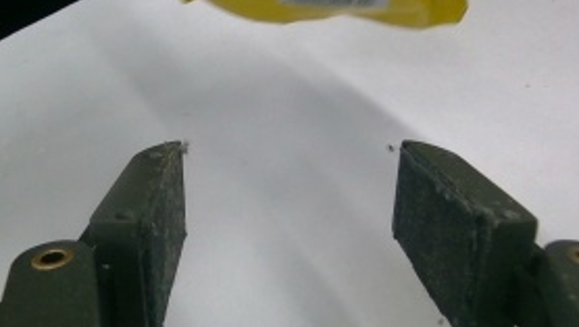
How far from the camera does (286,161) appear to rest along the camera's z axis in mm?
203

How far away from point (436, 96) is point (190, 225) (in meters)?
0.125

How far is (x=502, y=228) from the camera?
2.87 inches

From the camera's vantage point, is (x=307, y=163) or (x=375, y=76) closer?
(x=307, y=163)

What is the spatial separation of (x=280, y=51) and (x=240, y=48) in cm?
2.5

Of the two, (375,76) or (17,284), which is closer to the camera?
(17,284)

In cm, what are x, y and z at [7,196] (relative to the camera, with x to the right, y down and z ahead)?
(-14.5, 1.7, 22.2)

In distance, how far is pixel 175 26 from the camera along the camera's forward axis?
29.0 centimetres

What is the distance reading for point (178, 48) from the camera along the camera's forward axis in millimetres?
273

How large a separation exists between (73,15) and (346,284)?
0.955ft

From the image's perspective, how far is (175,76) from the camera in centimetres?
25.6

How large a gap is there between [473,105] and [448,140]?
0.023m

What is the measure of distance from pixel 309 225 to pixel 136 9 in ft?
0.737

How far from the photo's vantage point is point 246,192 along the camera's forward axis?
0.644 feet

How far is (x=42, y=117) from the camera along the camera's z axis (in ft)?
0.841

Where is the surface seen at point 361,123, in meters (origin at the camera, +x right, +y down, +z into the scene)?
(0.032, -0.018, 0.208)

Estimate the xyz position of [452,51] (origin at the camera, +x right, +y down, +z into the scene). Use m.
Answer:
(0.080, -0.055, 0.228)

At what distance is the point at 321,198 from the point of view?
188mm

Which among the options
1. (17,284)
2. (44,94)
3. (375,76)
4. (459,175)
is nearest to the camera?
(17,284)

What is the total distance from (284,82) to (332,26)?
50mm

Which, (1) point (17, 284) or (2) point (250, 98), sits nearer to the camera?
(1) point (17, 284)

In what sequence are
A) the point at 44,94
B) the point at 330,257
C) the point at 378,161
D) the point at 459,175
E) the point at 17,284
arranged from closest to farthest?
the point at 17,284 → the point at 459,175 → the point at 330,257 → the point at 378,161 → the point at 44,94

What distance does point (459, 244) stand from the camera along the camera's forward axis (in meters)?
0.080
